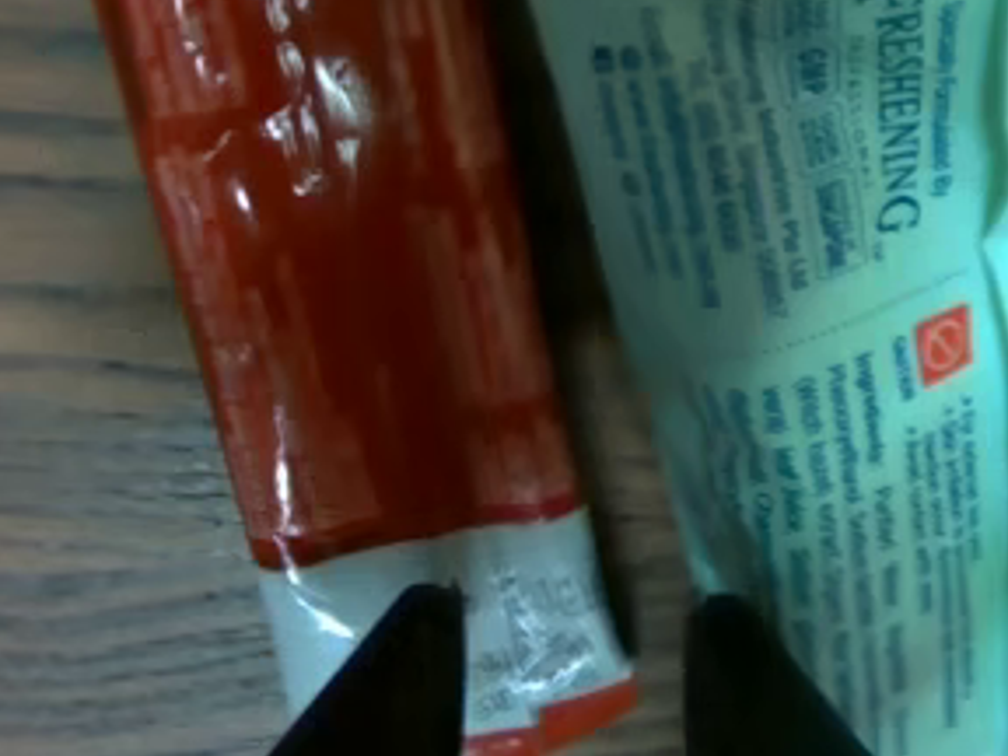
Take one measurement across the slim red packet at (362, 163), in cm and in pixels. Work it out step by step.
True span ~ 2.7 cm
Edges: (162, 219), (499, 125)
Span in the image = sqrt((499 - 162)**2 + (219 - 125)**2) = 350 px
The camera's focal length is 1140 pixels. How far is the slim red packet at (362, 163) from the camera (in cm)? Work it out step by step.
Distance from the camera = focal length * true span / span in the image = 1140 * 2.7 / 350 = 8.8 cm
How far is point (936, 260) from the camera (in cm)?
8.3
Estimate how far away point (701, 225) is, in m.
0.08
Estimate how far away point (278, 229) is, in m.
0.09
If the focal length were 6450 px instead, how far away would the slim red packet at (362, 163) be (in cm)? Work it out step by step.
Distance from the camera = focal length * true span / span in the image = 6450 * 2.7 / 350 = 49.8 cm
